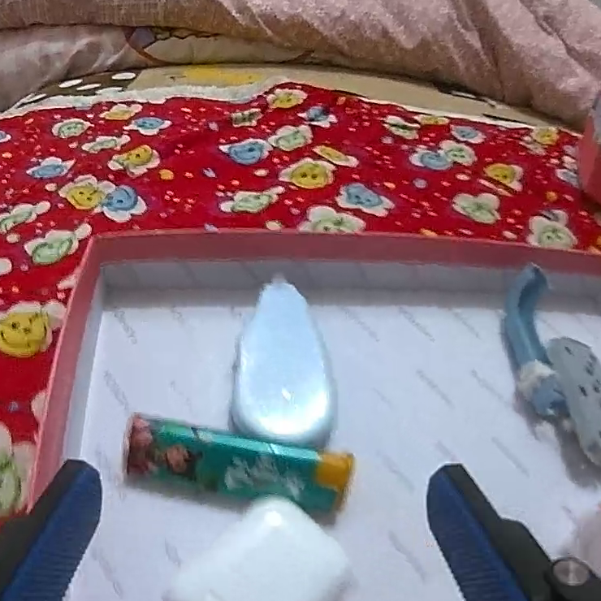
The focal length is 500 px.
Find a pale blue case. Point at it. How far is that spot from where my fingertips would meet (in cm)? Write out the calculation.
Where the fingertips would meet: at (260, 466), depth ≈ 13.1 cm
Pale blue case: at (283, 366), depth ≈ 19.3 cm
Ahead = object depth − fingertip depth = 19.3 − 13.1 = 6.2 cm
Right of the fingertips ≈ 0.9 cm
Down from the fingertips ≈ -2.3 cm
Distance = √(ahead² + right² + down²) = √(6.2² + 0.9² + (-2.3)²) = 6.7 cm
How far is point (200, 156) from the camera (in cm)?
34.8
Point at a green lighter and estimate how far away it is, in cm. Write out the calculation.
Position in the image: (238, 468)
Opposite edges: (127, 445), (347, 487)
Apparent span = √((347 − 127)² + (487 − 445)²) = 224 px
Physical span ≈ 7.8 cm
Depth = focal length × physical span / apparent span = 500 × 7.8 / 224 = 17.4 cm
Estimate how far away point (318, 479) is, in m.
0.164
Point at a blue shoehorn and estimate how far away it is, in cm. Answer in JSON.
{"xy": [522, 309], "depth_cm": 22.0}
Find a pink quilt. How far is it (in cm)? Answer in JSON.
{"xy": [323, 1], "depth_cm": 54.1}
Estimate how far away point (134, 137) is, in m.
0.378
